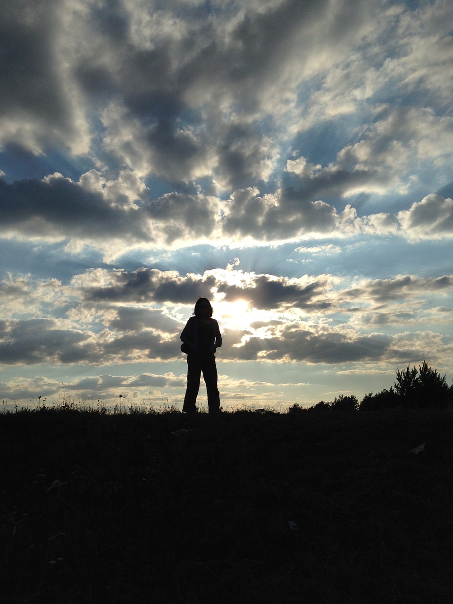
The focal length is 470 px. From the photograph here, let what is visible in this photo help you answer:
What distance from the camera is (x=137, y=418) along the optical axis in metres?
8.91

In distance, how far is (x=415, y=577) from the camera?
464 centimetres

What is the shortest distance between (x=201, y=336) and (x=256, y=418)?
3282mm

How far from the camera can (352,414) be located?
32.8ft

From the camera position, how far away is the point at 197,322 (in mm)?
11852

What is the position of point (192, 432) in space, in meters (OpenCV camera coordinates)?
(-0.58, 2.23, 8.01)

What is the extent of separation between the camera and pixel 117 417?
30.1 feet

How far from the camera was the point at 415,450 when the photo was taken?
7445 millimetres

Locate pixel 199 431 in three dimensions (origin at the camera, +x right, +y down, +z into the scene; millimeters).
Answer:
(-459, 2223, 8086)

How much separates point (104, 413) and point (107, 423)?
143 centimetres

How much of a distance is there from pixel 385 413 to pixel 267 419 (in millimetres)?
2548

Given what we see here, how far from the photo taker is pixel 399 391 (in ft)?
55.7

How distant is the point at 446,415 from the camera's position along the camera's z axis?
9.05 m

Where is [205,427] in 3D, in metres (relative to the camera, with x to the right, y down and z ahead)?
(-0.36, 2.21, 8.27)

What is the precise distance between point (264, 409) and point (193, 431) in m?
3.37

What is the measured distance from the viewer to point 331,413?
10.2 meters
